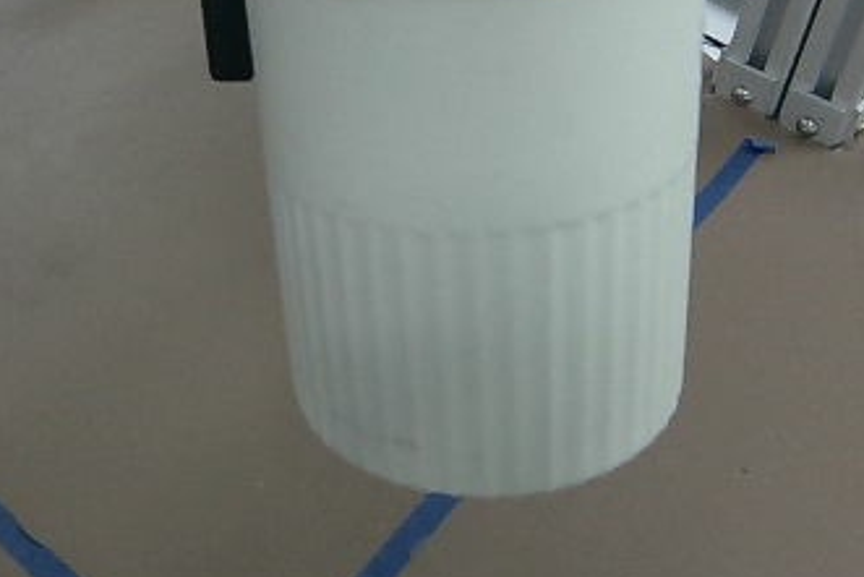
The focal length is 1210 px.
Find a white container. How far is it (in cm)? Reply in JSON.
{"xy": [411, 95], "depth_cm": 22.4}
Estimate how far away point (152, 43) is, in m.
0.602
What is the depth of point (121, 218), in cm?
50.6
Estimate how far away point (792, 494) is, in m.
0.418
